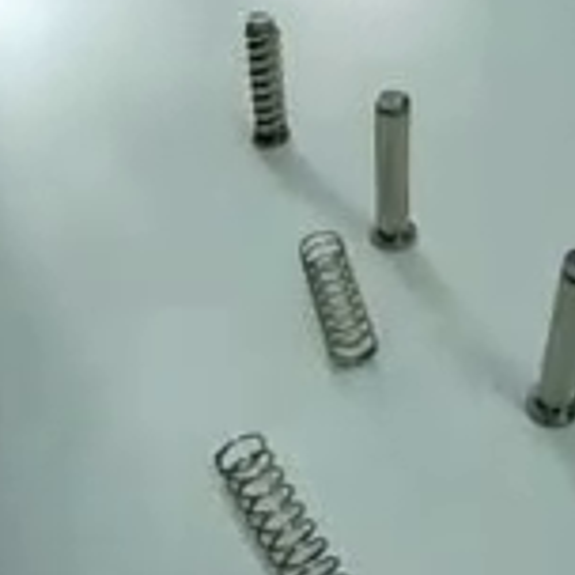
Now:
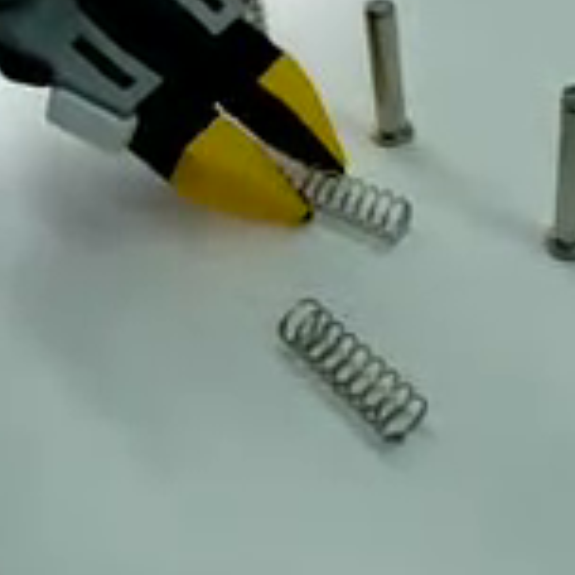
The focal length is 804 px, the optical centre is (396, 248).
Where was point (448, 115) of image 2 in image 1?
[460, 220]
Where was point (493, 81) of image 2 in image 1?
[518, 185]
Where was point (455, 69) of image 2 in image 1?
[481, 164]
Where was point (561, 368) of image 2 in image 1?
[510, 558]
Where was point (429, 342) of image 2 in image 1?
[375, 500]
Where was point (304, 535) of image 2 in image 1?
out of view
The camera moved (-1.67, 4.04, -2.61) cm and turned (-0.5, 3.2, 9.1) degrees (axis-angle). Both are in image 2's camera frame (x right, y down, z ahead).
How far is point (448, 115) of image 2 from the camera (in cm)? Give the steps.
Match in image 1: (460, 220)
Lens distortion: small
Without the rotation = (460, 220) rotated by (0.5, -3.2, -9.1) degrees = (409, 207)
Parallax in y = 207 - 115 = 92 px
Pixels from centre = 207 - 248 = -41 px
Depth = (focal length × move down - pixels from centre × move ahead) / parallax = (804 × 4.04 - (-41) × (-2.61)) / 92 = (3248.16 - 107.01) / 92 = 3141.15 / 92 = 34.1 cm
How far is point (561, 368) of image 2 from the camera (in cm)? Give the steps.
Match in image 1: (510, 558)
Lens distortion: too large to triangulate
Estimated depth ≈ 22.8 cm
